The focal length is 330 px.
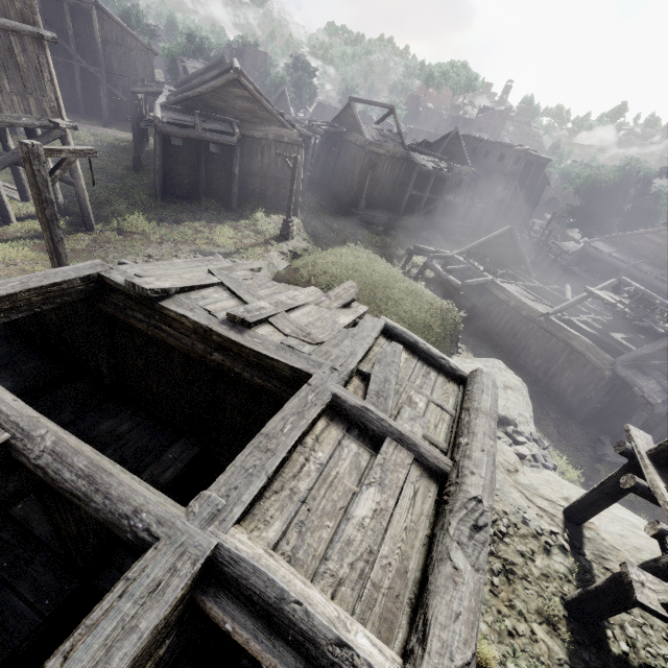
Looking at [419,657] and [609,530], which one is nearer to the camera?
[419,657]

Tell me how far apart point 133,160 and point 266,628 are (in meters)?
32.2

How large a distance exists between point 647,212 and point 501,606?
173 ft

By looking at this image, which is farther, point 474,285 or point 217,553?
point 474,285

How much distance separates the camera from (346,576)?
3.01m

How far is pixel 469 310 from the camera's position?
83.2 feet

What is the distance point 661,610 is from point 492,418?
2913 millimetres

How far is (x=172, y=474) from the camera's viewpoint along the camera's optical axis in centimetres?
613

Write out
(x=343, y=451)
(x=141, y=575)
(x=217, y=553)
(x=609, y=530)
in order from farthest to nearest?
(x=609, y=530), (x=343, y=451), (x=217, y=553), (x=141, y=575)

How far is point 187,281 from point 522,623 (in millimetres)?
8524

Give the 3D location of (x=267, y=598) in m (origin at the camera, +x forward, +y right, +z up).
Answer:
(2.62, -0.52, -2.07)

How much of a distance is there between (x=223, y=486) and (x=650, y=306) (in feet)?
81.8

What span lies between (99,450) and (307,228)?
24768 millimetres

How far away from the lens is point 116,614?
7.29 feet

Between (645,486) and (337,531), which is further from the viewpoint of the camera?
(645,486)

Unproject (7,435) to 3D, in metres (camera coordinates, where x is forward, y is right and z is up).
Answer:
(3.05, -2.98, -0.93)

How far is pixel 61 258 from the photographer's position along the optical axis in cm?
830

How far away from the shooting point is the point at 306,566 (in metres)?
2.98

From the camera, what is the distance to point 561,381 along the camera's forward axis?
19.6 meters

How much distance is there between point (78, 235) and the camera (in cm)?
1545

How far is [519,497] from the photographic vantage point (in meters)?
8.34

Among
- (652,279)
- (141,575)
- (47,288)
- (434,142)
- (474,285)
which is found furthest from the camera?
(434,142)

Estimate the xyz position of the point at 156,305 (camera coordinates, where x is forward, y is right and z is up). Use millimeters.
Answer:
(5355, -2853, 460)
